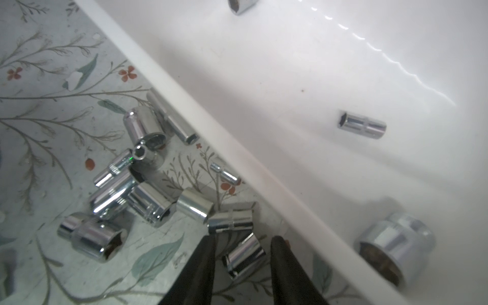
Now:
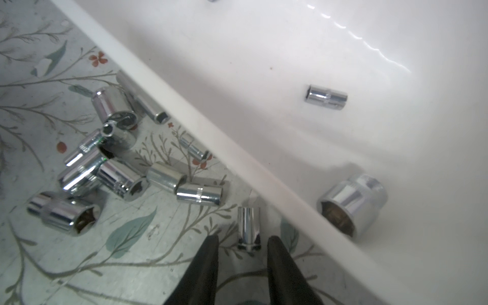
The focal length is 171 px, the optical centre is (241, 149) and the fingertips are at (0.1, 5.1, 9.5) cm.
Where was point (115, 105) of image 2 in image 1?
[147, 126]
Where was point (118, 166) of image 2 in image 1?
[148, 189]
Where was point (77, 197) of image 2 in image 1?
[106, 220]
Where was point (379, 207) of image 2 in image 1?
[426, 252]
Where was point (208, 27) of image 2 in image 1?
[238, 43]
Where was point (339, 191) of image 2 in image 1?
[380, 232]
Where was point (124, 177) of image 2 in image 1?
[155, 203]
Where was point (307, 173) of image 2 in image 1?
[343, 207]
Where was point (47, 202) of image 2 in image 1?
[78, 225]
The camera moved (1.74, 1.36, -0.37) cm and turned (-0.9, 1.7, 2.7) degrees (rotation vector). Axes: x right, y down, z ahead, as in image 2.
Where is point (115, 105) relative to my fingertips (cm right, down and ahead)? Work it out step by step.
Match in image 1: (147, 126)
Lens distortion: small
Without the rotation = (147, 126) rotated by (0.9, -1.7, -2.7) degrees = (139, 128)
Shift in x = 139 − 115 = 24 px
Pixels from centre = 139 − 241 = -102 px
Depth = (focal length × move right − pixels from centre × move ahead) ÷ shift = (171 × 1.74 − (-102) × (-0.37)) ÷ 24 = (297.54 − 37.74) ÷ 24 = 259.8 ÷ 24 = 10.8 cm
Right of the camera ≈ -8.0 cm
Down from the camera ≈ -2.6 cm
Offset = (right, down, depth) − fingertips = (-8.0, -2.6, 10.8) − (0.1, 5.1, 9.5) = (-8.1, -7.7, 1.3) cm
Between the fingers? no
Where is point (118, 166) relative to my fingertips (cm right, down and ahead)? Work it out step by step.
Match in image 1: (148, 189)
Lens distortion: small
Without the rotation = (148, 189) rotated by (0.9, -1.7, -2.7) degrees = (144, 191)
Shift in x = 144 − 118 = 26 px
Pixels from centre = 144 − 241 = -97 px
Depth = (focal length × move right − pixels from centre × move ahead) ÷ shift = (171 × 1.74 − (-97) × (-0.37)) ÷ 26 = (297.54 − 35.89) ÷ 26 = 261.65 ÷ 26 = 10.1 cm
Right of the camera = (x − centre x) × depth ÷ focal length = (118 − 241) × 10.1 ÷ 171 = -7.3 cm
Down from the camera = (y − centre y) × depth ÷ focal length = (166 − 149) × 10.1 ÷ 171 = 1.0 cm
Offset = (right, down, depth) − fingertips = (-7.3, 1.0, 10.1) − (0.1, 5.1, 9.5) = (-7.4, -4.1, 0.6) cm
Between the fingers? no
